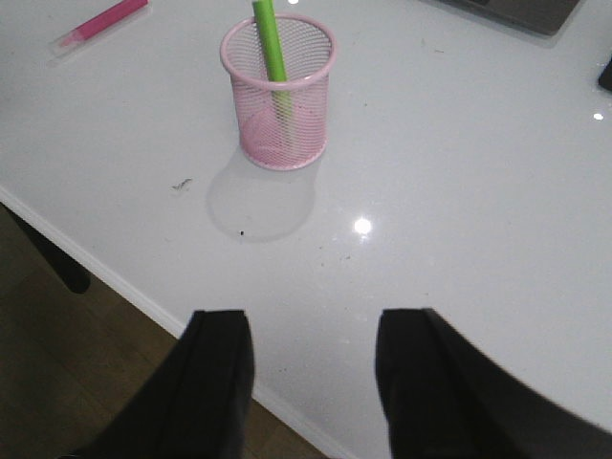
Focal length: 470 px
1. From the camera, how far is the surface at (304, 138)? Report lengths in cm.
Somewhere near 39.4 centimetres.
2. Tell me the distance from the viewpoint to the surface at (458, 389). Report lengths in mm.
Roughly 84 millimetres.
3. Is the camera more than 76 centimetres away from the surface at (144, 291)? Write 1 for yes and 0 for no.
0
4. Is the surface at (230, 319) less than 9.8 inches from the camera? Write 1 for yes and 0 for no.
1
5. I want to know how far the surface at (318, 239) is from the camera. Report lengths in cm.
That's 38.0 centimetres.
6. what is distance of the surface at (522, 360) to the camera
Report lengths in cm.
The camera is 32.6 centimetres from the surface at (522, 360).
